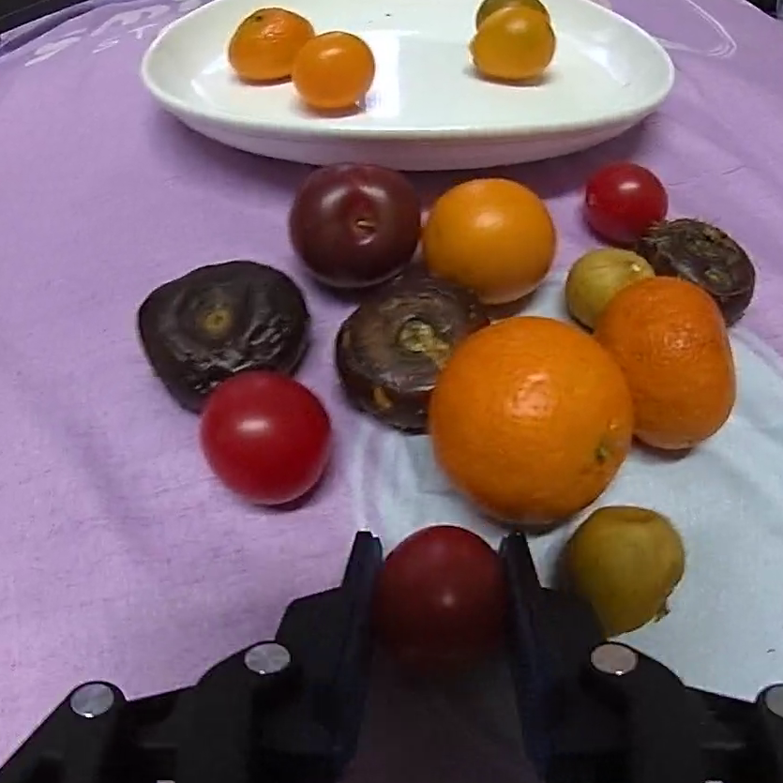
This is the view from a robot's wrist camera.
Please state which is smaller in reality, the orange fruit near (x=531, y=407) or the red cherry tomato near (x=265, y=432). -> The red cherry tomato
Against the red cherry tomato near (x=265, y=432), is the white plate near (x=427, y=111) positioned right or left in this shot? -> Right
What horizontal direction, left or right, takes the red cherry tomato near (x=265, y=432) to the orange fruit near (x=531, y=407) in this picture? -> Right
